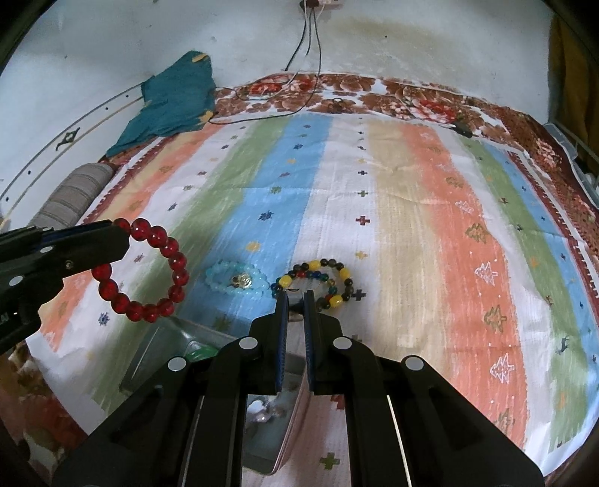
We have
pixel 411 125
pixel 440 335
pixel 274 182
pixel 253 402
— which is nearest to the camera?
pixel 253 402

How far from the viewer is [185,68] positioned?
0.759 metres

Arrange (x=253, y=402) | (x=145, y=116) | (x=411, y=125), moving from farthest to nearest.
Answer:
(x=145, y=116)
(x=411, y=125)
(x=253, y=402)

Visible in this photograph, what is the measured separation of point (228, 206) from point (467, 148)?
629 mm

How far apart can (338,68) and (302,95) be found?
234mm

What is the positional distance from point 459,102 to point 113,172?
51.21 inches

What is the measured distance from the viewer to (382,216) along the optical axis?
1.044 feet

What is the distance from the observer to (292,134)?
538mm

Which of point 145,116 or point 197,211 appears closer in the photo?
point 197,211

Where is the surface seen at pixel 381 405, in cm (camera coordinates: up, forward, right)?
(-4.4, 4.9, 2.3)

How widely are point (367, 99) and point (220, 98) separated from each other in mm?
609

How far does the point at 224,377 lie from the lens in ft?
0.199

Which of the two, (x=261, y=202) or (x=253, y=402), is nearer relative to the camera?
(x=253, y=402)

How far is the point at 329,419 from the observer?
0.155 meters

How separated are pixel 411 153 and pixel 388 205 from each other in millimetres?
215

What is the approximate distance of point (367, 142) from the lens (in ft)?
1.597

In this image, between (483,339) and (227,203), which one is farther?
(227,203)

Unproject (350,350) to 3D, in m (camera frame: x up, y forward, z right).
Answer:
(-0.037, 0.074, 0.018)

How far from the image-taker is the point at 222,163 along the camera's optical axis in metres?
0.473

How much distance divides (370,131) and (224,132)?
1.370 ft

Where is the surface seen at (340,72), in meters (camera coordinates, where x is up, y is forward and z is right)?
(0.730, 0.761, 0.176)

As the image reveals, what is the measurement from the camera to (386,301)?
0.235 metres

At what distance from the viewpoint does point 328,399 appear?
16.7 centimetres
